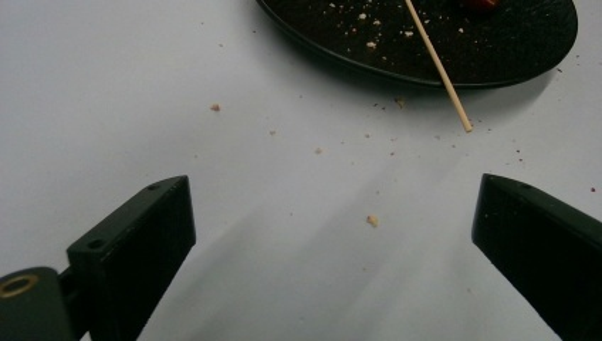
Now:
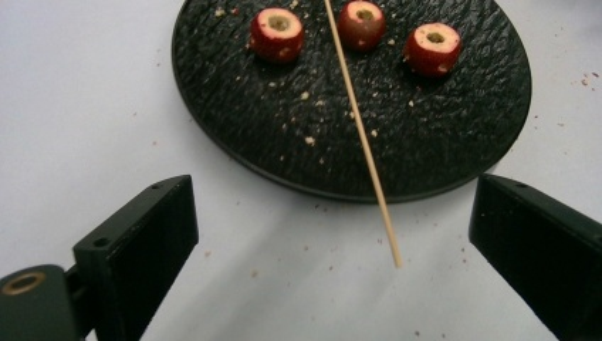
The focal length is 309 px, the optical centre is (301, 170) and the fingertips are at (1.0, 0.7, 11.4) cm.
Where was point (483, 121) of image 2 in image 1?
[532, 42]
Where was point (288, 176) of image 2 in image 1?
[358, 60]
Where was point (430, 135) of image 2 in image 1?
[483, 51]
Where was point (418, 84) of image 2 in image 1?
[466, 17]
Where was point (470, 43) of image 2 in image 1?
out of view
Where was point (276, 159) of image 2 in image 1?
[343, 50]
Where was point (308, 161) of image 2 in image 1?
[373, 56]
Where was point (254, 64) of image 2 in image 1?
out of view
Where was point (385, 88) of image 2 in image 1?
[436, 18]
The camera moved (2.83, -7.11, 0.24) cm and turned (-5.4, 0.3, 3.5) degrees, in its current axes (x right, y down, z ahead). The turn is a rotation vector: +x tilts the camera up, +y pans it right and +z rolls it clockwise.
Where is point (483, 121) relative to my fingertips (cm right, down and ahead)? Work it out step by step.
Same point in image 1: (532, 42)
Lens distortion: small
Without the rotation = (532, 42) rotated by (5.4, -0.3, -3.5) degrees = (531, -8)
Parallax in y = -8 - 121 = -129 px
Pixels from centre = -8 - 170 = -178 px
Depth = (focal length * move down - pixels from centre * move ahead) / parallax = (309 * (-7.11) - (-178) * 0.24) / (-129) = (-2196.99 - (-42.72)) / (-129) = -2154.27 / (-129) = 16.7 cm
Right of the camera = (x - centre x) * depth / focal length = (483 - 301) * 16.7 / 309 = 9.8 cm
Down from the camera = (y - centre y) * depth / focal length = (121 - 170) * 16.7 / 309 = -2.6 cm
From the fingertips = (right, down, depth) - fingertips = (9.8, -2.6, 16.7) - (1.0, 0.7, 11.4) = (8.8, -3.3, 5.3) cm
If I closed now, would that point be between the fingertips? no
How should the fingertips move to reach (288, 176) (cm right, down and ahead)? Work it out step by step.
Same point in image 1: (358, 60)
Lens distortion: small
Without the rotation = (358, 60) rotated by (5.4, -0.3, -3.5) degrees = (351, 23)
Parallax in y = 23 - 176 = -153 px
Pixels from centre = 23 - 170 = -147 px
Depth = (focal length * move down - pixels from centre * move ahead) / parallax = (309 * (-7.11) - (-147) * 0.24) / (-153) = (-2196.99 - (-35.28)) / (-153) = -2161.71 / (-153) = 14.1 cm
Right of the camera = (x - centre x) * depth / focal length = (288 - 301) * 14.1 / 309 = -0.6 cm
Down from the camera = (y - centre y) * depth / focal length = (176 - 170) * 14.1 / 309 = 0.3 cm
From the fingertips = (right, down, depth) - fingertips = (-0.6, 0.3, 14.1) - (1.0, 0.7, 11.4) = (-1.6, -0.4, 2.7) cm
If I closed now, would that point be between the fingertips? no
